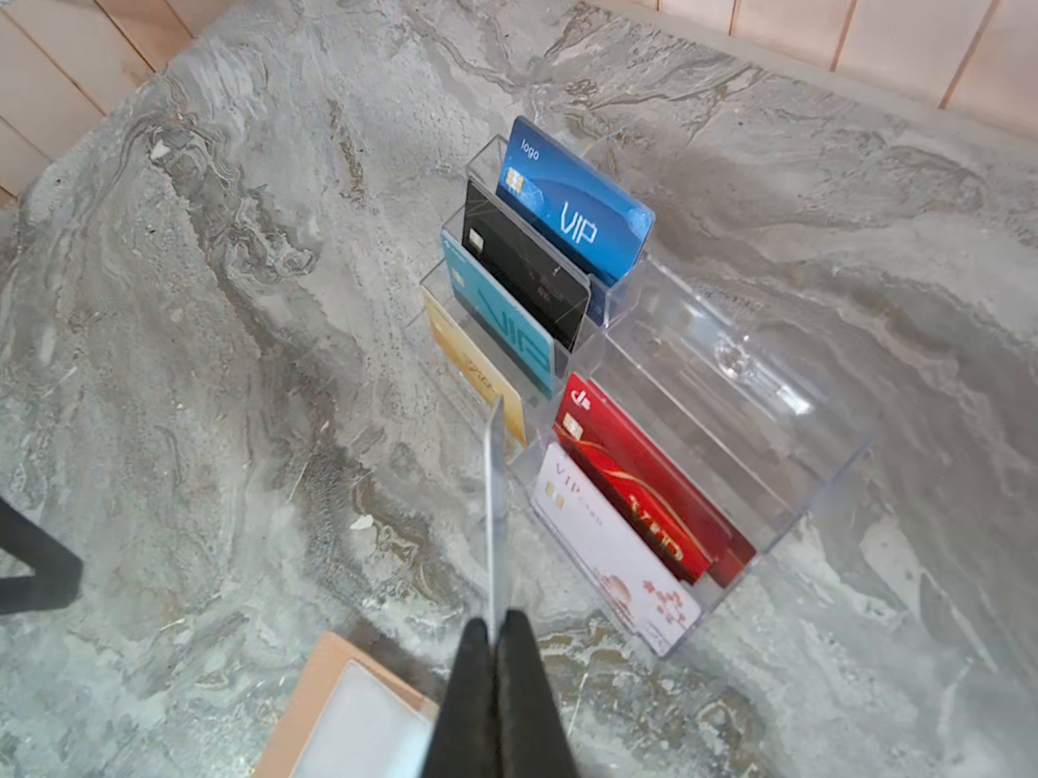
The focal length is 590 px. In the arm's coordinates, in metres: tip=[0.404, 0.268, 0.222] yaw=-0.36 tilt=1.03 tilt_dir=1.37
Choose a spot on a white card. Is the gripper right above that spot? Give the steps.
White card: pixel (652, 603)
Where the gripper would land: (600, 674)
Error right in the picture ≈ 0.027 m
Error up in the picture ≈ 0.023 m
Picture right, in the arm's axes = (cos(yaw), sin(yaw)) = (cos(-0.36), sin(-0.36)) = (0.936, -0.352)
Picture up, in the arm's axes = (-sin(yaw), cos(yaw)) = (0.352, 0.936)
Move = error right × picture right + error up × picture up = 0.027 × (0.936, -0.352) + 0.023 × (0.352, 0.936) = (0.033, 0.012) m
New position = tip + move = (0.404, 0.268) + (0.033, 0.012) = (0.437, 0.280) m
Length of the move = √(0.033² + 0.012²) = 0.035 m
Lined up (within 0.02 m)? 0.035 ≥ 0.02, so no
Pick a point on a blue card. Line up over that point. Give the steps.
Blue card: pixel (552, 187)
Where the gripper would land: (600, 674)
Error right in the picture ≈ 0.006 m, ignoring height (the point only appears left of the landing spot because of the viewpoint)
Error up in the picture ≈ 0.178 m
Picture right, in the arm's axes = (cos(yaw), sin(yaw)) = (cos(-0.36), sin(-0.36)) = (0.936, -0.352)
Picture up, in the arm's axes = (-sin(yaw), cos(yaw)) = (0.352, 0.936)
Move = error right × picture right + error up × picture up = 0.006 × (0.936, -0.352) + 0.178 × (0.352, 0.936) = (0.068, 0.164) m
New position = tip + move = (0.404, 0.268) + (0.068, 0.164) = (0.472, 0.432) m
Length of the move = √(0.068² + 0.164²) = 0.178 m
Already lined up (within 0.02 m)? 0.178 ≥ 0.02, so no
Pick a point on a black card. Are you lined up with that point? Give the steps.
Black card: pixel (552, 290)
Where the gripper would land: (600, 674)
Error right in the picture ≈ 0.000 m
Error up in the picture ≈ 0.139 m
Picture right, in the arm's axes = (cos(yaw), sin(yaw)) = (cos(-0.36), sin(-0.36)) = (0.936, -0.352)
Picture up, in the arm's axes = (-sin(yaw), cos(yaw)) = (0.352, 0.936)
Move = error right × picture right + error up × picture up = 0.000 × (0.936, -0.352) + 0.139 × (0.352, 0.936) = (0.049, 0.130) m
New position = tip + move = (0.404, 0.268) + (0.049, 0.130) = (0.453, 0.398) m
Length of the move = √(0.049² + 0.130²) = 0.139 m
Lined up (within 0.02 m)? 0.139 ≥ 0.02, so no
